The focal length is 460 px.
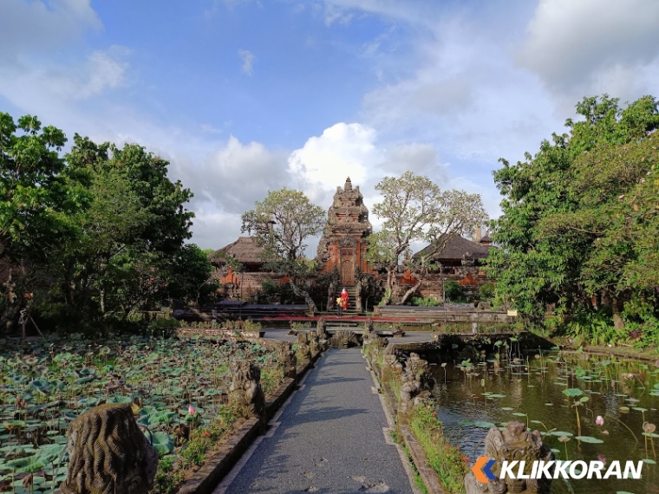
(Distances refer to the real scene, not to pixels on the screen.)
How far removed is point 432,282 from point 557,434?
94.4ft

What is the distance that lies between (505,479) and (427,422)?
2.90 metres

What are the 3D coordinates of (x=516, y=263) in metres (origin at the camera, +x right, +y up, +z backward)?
(8.32, -0.71, -20.31)

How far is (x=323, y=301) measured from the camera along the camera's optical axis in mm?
34156

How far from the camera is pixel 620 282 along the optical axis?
53.5 feet

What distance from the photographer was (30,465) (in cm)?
434

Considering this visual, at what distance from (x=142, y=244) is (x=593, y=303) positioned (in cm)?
2176

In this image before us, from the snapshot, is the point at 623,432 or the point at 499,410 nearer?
the point at 623,432

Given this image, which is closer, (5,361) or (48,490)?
(48,490)

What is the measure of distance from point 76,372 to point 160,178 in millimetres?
17205

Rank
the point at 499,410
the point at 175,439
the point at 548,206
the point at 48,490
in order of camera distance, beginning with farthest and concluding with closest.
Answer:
the point at 548,206 → the point at 499,410 → the point at 175,439 → the point at 48,490

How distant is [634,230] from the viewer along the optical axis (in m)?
14.6

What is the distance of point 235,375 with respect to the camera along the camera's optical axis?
725cm

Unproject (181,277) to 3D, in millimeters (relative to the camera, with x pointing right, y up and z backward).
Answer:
(-7741, -1612, -23891)

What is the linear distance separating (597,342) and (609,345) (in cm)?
68

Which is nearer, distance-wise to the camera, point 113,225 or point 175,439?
point 175,439

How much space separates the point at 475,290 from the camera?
36594mm

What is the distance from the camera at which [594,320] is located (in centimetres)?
2000

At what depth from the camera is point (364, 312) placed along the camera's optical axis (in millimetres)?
30047

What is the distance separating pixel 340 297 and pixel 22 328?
19007 mm

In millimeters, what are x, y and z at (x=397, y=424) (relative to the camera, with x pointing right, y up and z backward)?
(1053, -2743, -7059)

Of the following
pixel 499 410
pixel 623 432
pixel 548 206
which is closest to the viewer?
pixel 623 432

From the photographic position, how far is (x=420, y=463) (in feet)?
17.4
